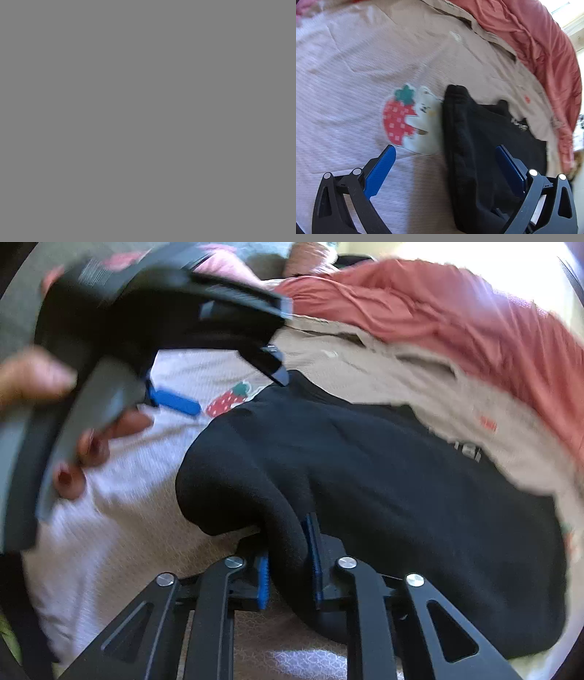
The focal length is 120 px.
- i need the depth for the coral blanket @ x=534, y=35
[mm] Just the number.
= 322
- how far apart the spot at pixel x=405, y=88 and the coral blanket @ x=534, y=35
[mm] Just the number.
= 578
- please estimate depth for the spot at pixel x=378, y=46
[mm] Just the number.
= 141
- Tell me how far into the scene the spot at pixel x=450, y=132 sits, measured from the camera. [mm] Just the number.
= 136
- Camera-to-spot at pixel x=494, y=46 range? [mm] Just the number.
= 339
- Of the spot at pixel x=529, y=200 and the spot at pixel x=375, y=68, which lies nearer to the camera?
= spot at pixel x=529, y=200
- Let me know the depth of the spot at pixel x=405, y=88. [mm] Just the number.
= 147
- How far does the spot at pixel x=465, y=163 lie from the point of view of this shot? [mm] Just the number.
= 119
